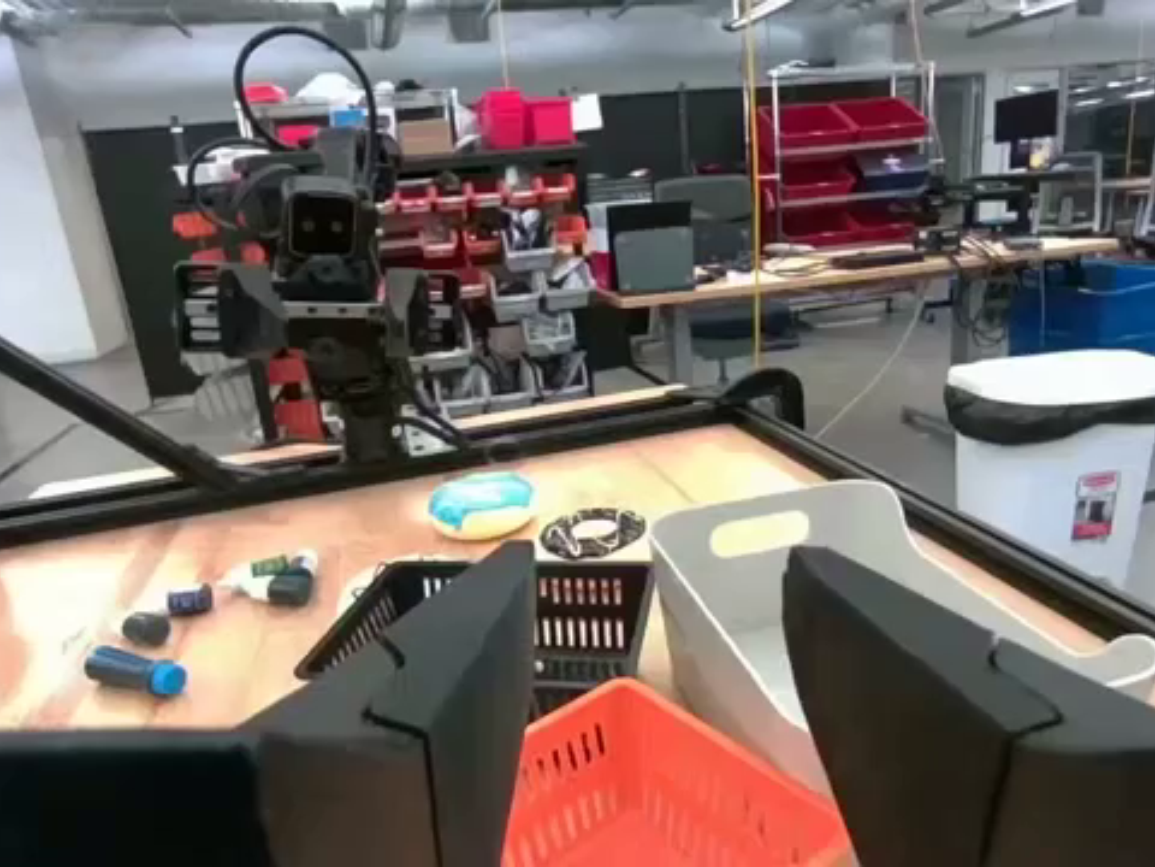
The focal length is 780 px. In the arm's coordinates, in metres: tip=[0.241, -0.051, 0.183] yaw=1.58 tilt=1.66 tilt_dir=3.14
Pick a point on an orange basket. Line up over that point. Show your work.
Orange basket: pixel (643, 793)
Spot straight below the gripper: below the picture
Gap right in the picture ≈ -0.003 m
Gap up in the picture ≈ 0.150 m
Picture right, in the arm's axes = (cos(yaw), sin(yaw)) = (cos(1.58), sin(1.58)) = (-0.009, 1.000)
Picture up, in the arm's axes = (-sin(yaw), cos(yaw)) = (-1.000, -0.009)
Move = gap right × picture right + gap up × picture up = -0.003 × (-0.009, 1.000) + 0.150 × (-1.000, -0.009) = (-0.150, -0.004) m
Goal = tip + move = (0.241, -0.051) + (-0.150, -0.004) = (0.091, -0.055) m
Length of the move = √((-0.150)² + (-0.004)²) = 0.150 m
Lined up before moving (within 0.02 m)? 0.150 ≥ 0.02, so no
